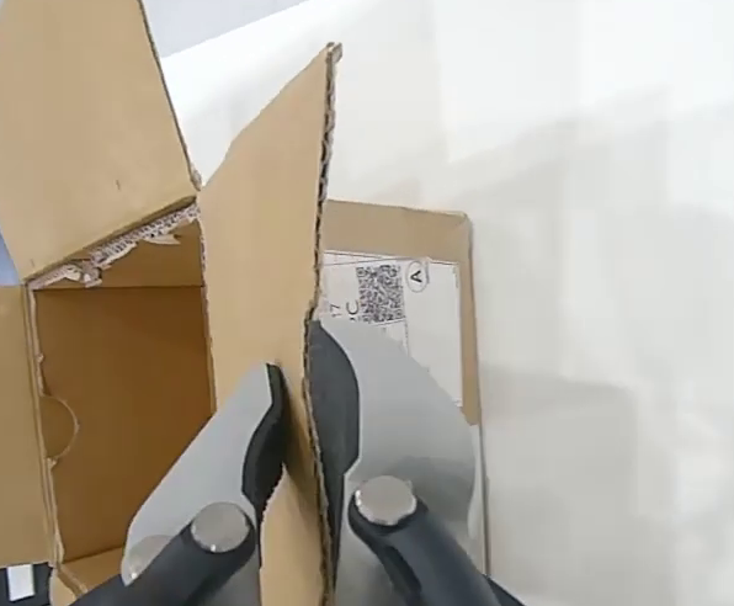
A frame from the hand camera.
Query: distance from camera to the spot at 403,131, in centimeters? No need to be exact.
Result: roughly 36 centimetres
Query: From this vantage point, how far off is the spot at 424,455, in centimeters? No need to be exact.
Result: roughly 9 centimetres
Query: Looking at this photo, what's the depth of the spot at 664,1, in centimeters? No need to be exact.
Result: roughly 25 centimetres
